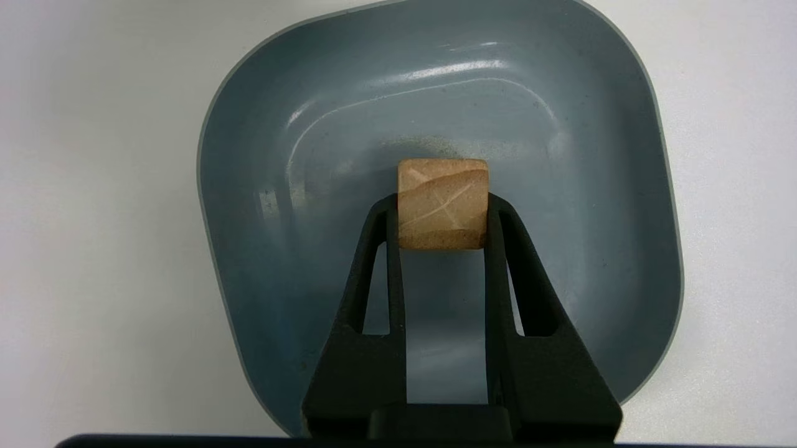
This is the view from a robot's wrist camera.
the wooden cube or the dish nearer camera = the wooden cube
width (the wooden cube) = 2.4 cm
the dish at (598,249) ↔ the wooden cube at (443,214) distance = 6.2 cm
